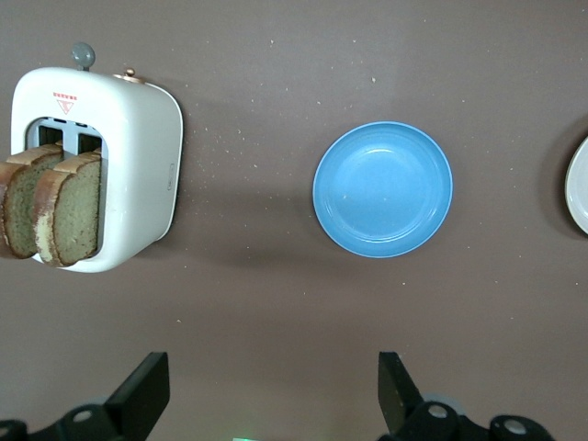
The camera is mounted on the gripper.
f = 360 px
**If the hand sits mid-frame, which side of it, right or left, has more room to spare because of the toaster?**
right

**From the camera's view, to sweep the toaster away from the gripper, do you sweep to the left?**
yes

